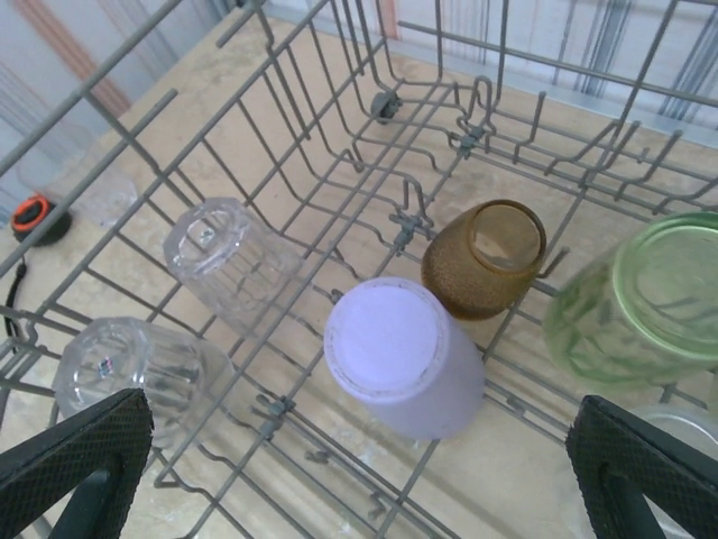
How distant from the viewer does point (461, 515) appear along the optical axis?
1.017ft

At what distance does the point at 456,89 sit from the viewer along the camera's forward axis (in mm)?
432

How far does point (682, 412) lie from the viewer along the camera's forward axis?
0.682ft

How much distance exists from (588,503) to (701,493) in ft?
0.10

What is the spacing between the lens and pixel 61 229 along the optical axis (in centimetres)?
51.8

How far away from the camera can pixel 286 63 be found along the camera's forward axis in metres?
0.58

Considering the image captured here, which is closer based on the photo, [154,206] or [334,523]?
[154,206]

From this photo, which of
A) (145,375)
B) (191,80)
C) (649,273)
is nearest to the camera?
(649,273)

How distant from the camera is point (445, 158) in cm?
45.3

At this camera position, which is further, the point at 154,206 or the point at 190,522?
the point at 190,522

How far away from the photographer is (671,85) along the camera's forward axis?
0.41m

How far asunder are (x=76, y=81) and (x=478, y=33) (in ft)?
1.74

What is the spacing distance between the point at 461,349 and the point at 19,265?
0.53 m

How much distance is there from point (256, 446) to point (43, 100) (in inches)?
21.60

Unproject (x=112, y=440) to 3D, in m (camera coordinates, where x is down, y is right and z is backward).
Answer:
(0.033, -0.047, -0.084)

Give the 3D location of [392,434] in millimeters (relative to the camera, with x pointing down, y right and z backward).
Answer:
(131, 28, -345)

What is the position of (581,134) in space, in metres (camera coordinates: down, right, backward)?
(-0.132, 0.224, -0.436)

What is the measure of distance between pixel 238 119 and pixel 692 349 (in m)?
0.52

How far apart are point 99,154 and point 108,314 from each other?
0.18 m

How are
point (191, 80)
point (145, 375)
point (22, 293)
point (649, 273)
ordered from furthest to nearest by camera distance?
point (191, 80) > point (22, 293) > point (145, 375) > point (649, 273)

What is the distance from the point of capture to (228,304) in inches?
12.56

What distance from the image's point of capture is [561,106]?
1.520 ft
